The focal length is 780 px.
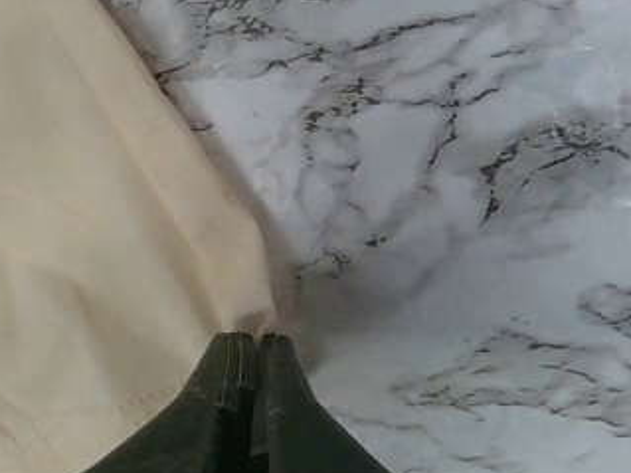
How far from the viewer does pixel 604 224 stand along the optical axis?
140mm

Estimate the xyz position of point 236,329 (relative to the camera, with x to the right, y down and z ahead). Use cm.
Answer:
(-1.6, 1.9, 16.0)

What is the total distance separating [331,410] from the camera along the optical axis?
0.17 meters

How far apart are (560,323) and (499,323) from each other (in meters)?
0.01

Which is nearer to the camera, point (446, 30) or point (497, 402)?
point (446, 30)

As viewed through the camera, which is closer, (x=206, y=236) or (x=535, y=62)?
(x=535, y=62)

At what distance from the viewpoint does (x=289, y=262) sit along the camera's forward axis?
154 mm

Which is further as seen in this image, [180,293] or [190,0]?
[180,293]

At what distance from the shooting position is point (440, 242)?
0.15m

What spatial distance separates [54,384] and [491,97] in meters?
0.11

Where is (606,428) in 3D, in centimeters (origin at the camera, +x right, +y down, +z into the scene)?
(5.9, 3.9, 15.8)

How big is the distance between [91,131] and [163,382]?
5.7 cm

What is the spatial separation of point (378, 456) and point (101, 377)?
0.06 metres

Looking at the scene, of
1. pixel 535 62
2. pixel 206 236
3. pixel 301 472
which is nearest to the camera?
pixel 301 472

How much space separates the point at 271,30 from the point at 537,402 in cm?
9.0

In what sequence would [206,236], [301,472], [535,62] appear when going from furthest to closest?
[206,236]
[535,62]
[301,472]

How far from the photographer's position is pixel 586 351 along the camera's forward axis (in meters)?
0.15

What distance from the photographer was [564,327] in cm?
15.0

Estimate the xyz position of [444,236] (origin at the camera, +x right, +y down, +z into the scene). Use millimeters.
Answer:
(24, 0, 146)

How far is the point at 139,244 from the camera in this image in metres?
0.16

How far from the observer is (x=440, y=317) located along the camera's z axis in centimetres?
15.3

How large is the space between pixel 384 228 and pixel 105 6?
0.07 metres

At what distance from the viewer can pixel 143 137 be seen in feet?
0.48
